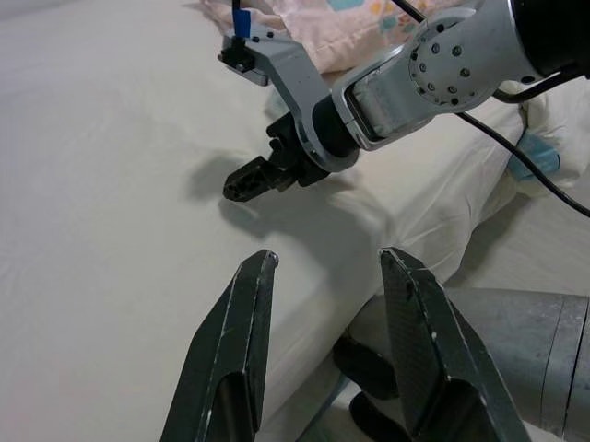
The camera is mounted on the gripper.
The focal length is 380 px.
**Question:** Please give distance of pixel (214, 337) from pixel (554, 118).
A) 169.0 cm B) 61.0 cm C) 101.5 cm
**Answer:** B) 61.0 cm

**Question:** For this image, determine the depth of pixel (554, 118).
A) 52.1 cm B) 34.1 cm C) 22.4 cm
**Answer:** A) 52.1 cm

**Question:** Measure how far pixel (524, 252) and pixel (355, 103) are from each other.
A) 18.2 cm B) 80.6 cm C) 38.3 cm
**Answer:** B) 80.6 cm

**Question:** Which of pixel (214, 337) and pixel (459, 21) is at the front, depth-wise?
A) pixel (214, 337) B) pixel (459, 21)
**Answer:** A) pixel (214, 337)

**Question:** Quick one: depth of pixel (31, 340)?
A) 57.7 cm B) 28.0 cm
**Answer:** B) 28.0 cm

